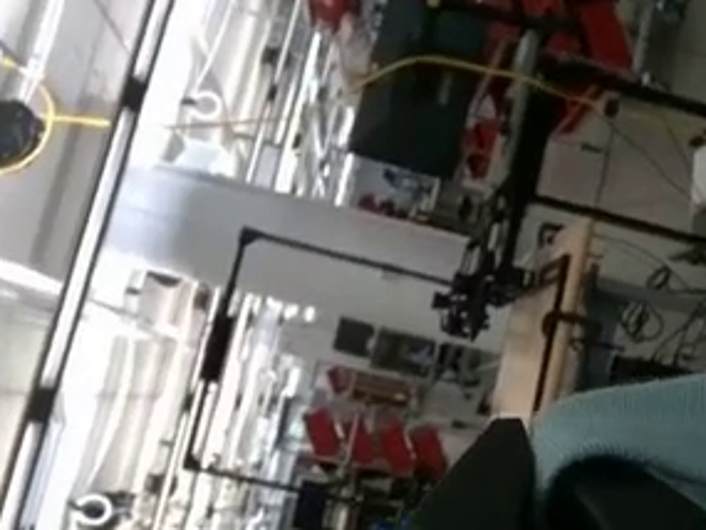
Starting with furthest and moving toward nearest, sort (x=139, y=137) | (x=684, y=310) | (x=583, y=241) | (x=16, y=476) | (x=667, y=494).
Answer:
1. (x=139, y=137)
2. (x=16, y=476)
3. (x=684, y=310)
4. (x=583, y=241)
5. (x=667, y=494)

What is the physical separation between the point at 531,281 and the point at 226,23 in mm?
2648

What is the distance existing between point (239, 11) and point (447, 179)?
7.734 feet

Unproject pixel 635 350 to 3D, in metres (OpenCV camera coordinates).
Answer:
(0.954, 0.287, 2.599)

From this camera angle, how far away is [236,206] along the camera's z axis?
359.5cm

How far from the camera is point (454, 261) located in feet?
10.433

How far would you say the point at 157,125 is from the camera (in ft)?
12.606

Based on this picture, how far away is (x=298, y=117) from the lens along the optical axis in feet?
14.690

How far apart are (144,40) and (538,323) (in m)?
1.966

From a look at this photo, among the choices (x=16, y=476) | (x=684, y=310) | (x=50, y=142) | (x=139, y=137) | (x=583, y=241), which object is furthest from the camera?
(x=50, y=142)

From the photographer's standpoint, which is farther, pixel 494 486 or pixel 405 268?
pixel 405 268

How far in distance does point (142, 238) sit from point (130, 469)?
160.9 cm

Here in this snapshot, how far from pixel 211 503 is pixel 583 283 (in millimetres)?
2960

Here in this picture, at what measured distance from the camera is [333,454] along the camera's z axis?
3983 mm

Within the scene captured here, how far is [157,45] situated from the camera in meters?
3.373

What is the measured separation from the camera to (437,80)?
8.824ft

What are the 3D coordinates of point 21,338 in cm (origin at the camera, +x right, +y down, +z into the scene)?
(-167.2, 38.1, 434.4)

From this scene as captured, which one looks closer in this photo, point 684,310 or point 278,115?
point 684,310

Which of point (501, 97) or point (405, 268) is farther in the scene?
point (405, 268)

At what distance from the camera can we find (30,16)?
3.926m

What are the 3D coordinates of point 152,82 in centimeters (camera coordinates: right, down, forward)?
(-79.4, -73.2, 343.5)

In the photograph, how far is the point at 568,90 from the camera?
2.848 meters

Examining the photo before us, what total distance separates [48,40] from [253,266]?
5.063 ft
